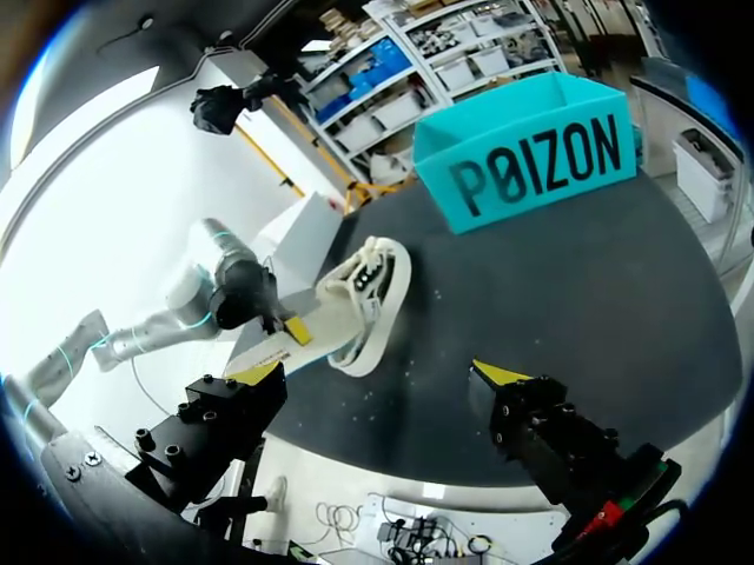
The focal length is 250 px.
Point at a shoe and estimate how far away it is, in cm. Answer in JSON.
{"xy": [372, 279], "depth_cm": 39.1}
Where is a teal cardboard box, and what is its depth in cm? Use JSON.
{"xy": [540, 140], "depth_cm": 26.0}
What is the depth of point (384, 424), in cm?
29.0
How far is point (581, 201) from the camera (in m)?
0.292
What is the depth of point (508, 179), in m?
0.324
